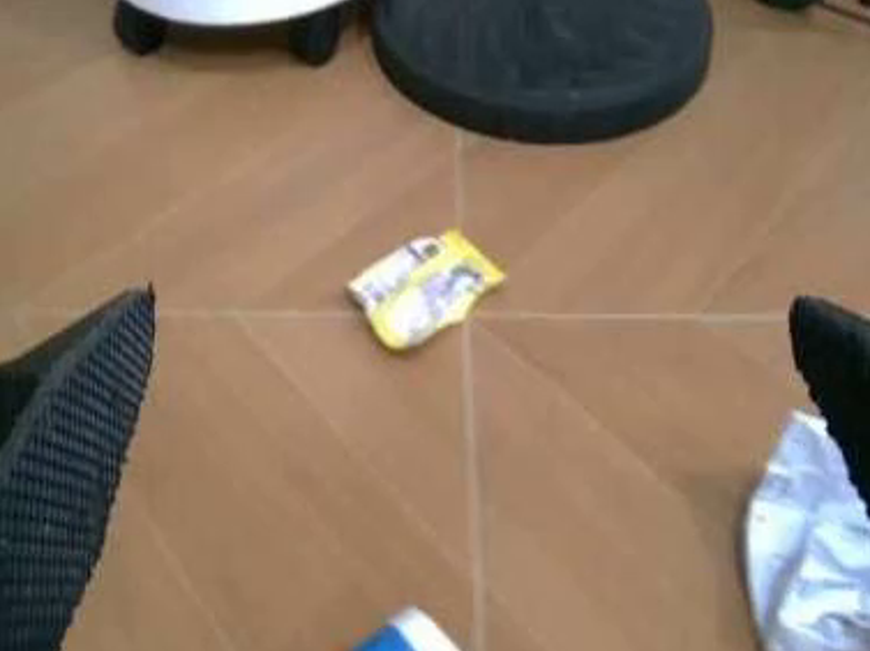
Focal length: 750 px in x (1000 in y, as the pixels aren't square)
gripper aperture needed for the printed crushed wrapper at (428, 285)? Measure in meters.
0.082 meters.
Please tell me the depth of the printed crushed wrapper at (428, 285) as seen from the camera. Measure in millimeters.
665 millimeters.
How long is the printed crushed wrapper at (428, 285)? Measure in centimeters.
11.7 centimeters.
